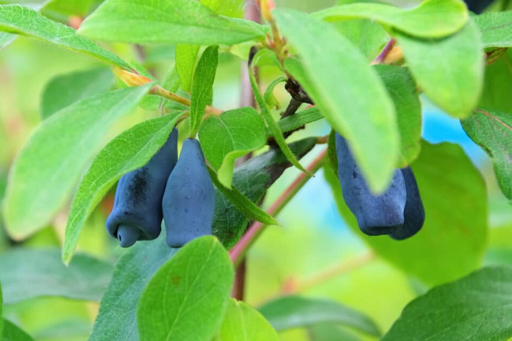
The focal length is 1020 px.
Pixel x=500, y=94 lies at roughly 246 millimetres from the camera.
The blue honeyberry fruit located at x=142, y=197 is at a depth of 190 millimetres.
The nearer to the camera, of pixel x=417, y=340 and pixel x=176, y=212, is pixel x=176, y=212.
